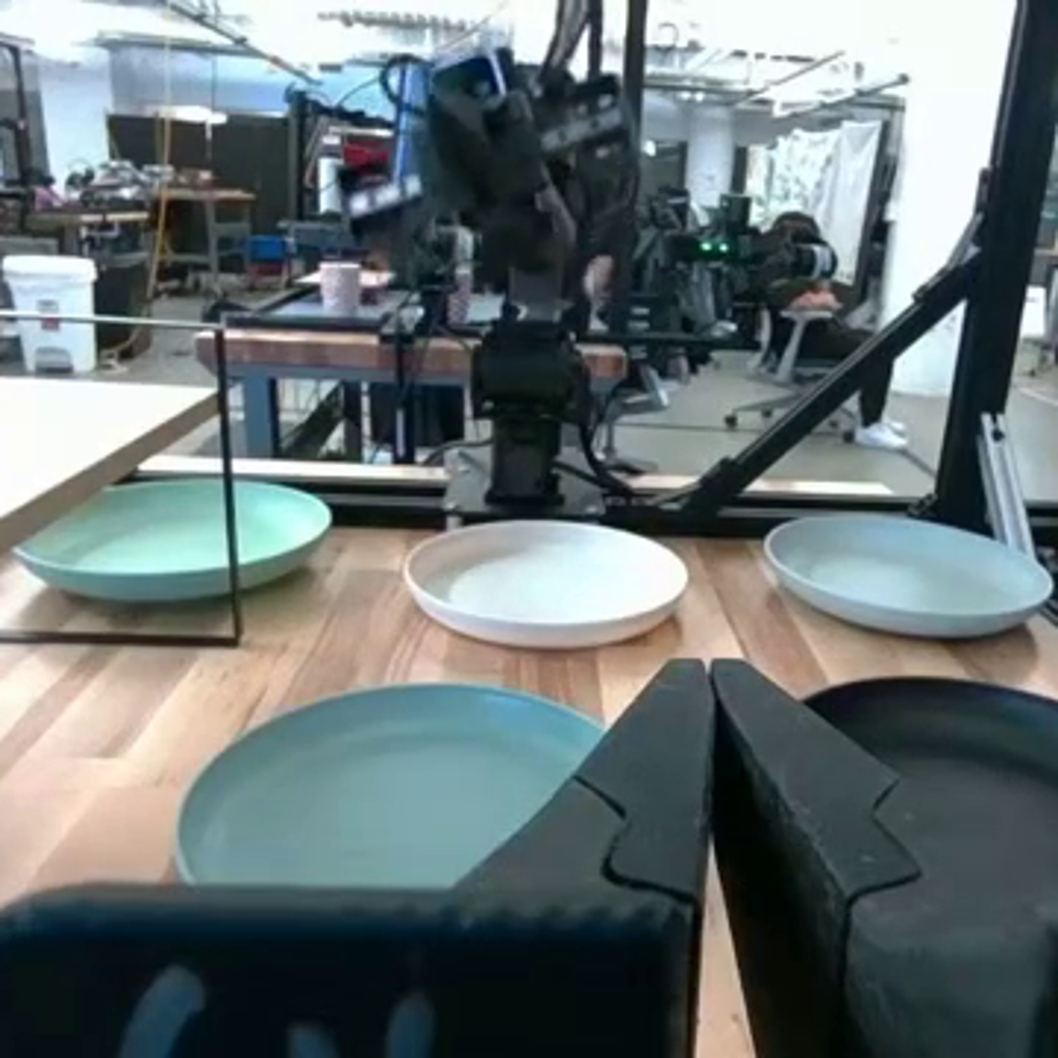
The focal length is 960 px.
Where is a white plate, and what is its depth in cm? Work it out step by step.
Pixel: (553, 586)
Edges: (407, 584), (686, 584)
Size in the image = 686 - 407 = 279 px
Physical size ≈ 18.3 cm
Distance = focal length * physical size / size in the image = 960 * 18.3 / 279 = 63.0 cm
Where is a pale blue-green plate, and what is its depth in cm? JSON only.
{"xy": [136, 548], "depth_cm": 65.4}
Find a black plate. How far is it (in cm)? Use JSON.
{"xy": [1044, 809], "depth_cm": 43.0}
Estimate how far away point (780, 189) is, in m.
4.40
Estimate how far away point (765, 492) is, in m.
0.83
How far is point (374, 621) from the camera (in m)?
0.59
